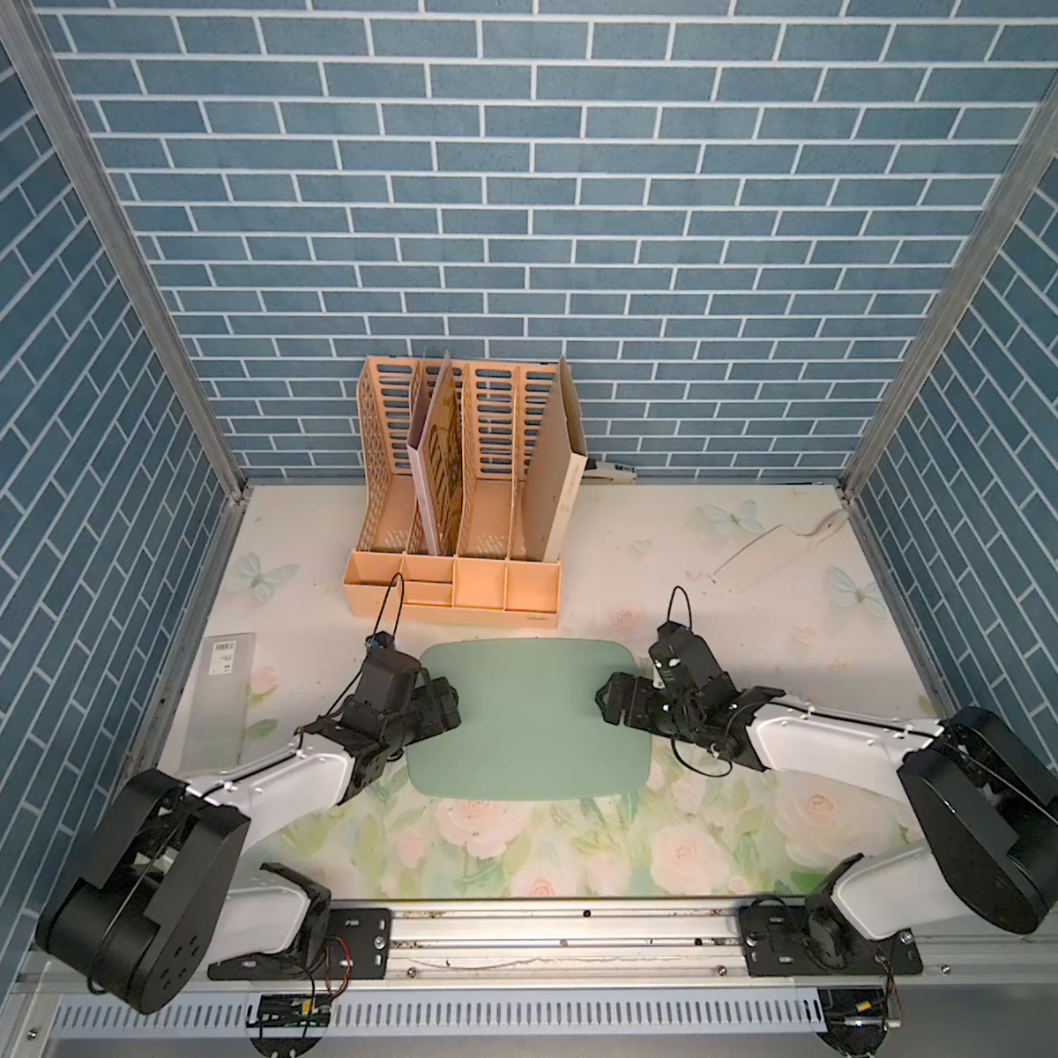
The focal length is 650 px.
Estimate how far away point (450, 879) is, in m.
0.802
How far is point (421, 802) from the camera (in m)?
0.860
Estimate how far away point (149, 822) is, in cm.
44.9
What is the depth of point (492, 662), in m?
0.995
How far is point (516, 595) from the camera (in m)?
1.054
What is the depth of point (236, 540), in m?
1.157
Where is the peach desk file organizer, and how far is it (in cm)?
(463, 496), 106.2 cm
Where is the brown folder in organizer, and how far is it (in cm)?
(438, 491), 95.9 cm
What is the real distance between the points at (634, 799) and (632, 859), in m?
0.075
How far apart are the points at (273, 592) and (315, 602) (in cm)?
7.4
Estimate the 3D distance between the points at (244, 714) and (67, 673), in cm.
22.5
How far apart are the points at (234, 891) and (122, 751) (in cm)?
51.0
